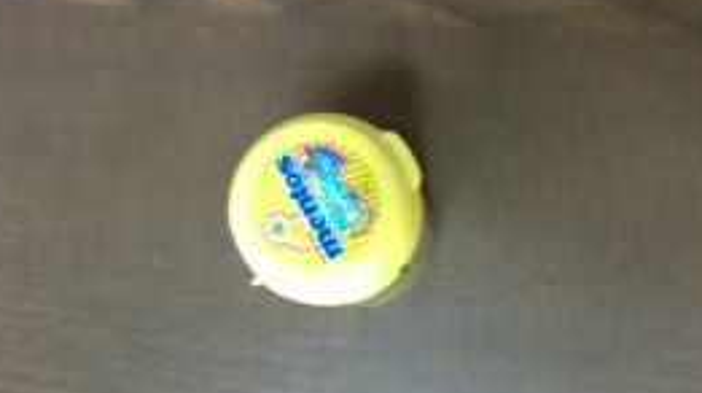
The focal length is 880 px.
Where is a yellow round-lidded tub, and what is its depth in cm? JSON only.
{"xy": [329, 211], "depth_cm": 25.0}
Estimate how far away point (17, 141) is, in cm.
34.5
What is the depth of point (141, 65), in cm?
34.7
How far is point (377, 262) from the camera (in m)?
0.252
